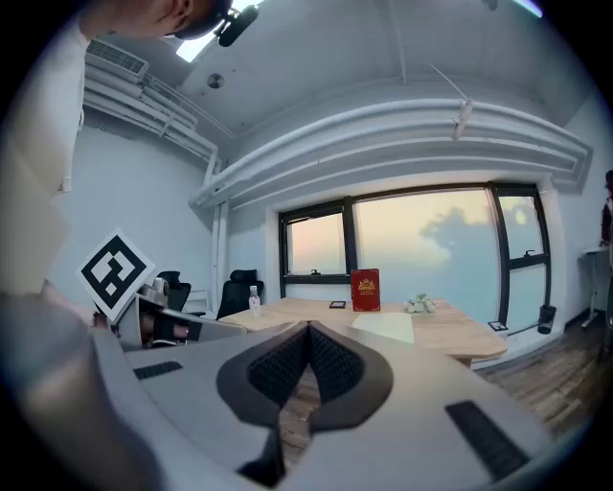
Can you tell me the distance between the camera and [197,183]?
6.044 ft

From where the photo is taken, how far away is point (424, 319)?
0.574 meters

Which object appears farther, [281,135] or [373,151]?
[281,135]

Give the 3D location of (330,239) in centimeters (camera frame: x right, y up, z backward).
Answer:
(25.8, 10.1, -165.5)

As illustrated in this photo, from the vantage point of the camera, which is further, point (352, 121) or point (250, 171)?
point (250, 171)

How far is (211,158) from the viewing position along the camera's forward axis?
5.351 feet

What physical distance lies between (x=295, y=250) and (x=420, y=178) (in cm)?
158.9

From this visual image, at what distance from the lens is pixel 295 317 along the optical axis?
32.72 inches

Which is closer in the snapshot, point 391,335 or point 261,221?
point 391,335

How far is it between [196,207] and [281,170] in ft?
4.975

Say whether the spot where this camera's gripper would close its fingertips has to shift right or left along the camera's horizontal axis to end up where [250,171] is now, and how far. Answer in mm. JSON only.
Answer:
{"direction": "left", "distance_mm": 597}

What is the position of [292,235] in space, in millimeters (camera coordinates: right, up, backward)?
(-212, 166, -1890)

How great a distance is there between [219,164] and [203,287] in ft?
6.267

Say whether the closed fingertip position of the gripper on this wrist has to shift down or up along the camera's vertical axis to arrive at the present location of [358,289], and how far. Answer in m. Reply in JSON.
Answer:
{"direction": "down", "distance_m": 0.212}

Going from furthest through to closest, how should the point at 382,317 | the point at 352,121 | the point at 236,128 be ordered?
the point at 236,128 → the point at 352,121 → the point at 382,317

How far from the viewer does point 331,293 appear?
1.561 metres

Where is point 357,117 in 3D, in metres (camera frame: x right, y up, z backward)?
(0.342, 0.911, -0.777)

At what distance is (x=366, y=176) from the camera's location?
1222 mm

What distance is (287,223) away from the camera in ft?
6.210

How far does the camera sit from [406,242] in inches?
51.48

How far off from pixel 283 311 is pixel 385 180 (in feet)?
4.615

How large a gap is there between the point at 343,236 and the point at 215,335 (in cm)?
155.7

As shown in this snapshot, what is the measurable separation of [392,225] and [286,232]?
4.180 feet

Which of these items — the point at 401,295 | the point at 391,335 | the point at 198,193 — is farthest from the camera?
the point at 198,193

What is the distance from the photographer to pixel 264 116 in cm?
168.4

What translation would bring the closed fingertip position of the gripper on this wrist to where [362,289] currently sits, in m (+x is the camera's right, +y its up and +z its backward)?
(0.352, -0.210, -0.769)

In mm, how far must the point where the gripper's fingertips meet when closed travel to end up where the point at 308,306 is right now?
1047
